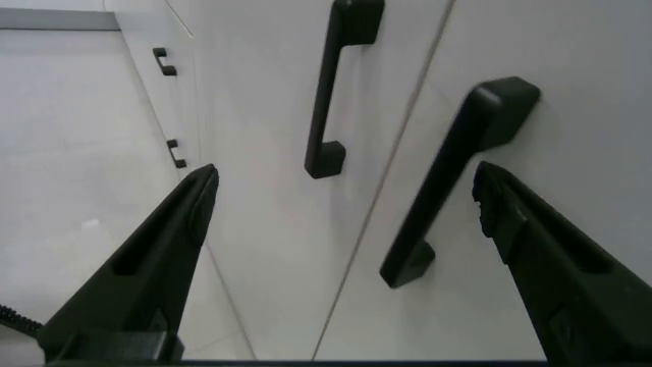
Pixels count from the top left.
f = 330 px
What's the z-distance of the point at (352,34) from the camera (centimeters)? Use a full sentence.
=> The camera sees the point at (352,34) at a depth of 14.8 centimeters.
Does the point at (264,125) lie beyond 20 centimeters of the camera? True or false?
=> true
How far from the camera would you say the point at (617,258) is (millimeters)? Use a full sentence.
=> From the lens, the point at (617,258) is about 87 millimeters away.
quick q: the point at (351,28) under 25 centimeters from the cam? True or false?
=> true
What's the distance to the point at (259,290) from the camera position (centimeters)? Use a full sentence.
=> The point at (259,290) lies at roughly 45.5 centimeters from the camera.
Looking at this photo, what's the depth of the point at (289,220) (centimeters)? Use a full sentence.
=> The camera sees the point at (289,220) at a depth of 29.2 centimeters.
